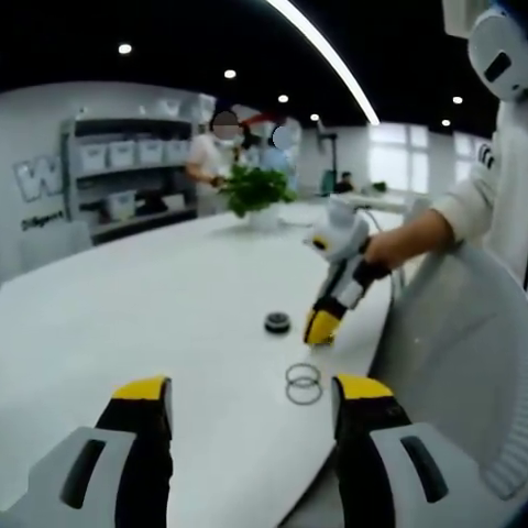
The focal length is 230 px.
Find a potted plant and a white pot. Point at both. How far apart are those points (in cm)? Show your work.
Potted plant: pixel (253, 189), depth ≈ 94.5 cm
White pot: pixel (262, 220), depth ≈ 102.3 cm
Gap in the image plane ≈ 12.5 cm
Depth gap = 102.3 - 94.5 = 7.8 cm
Total distance = √(gap in the image plane² + depth gap²) = √(12.5² + 7.8²) = 14.7 cm
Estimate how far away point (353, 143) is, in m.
4.427
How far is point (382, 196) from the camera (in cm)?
363.7
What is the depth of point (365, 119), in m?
4.038
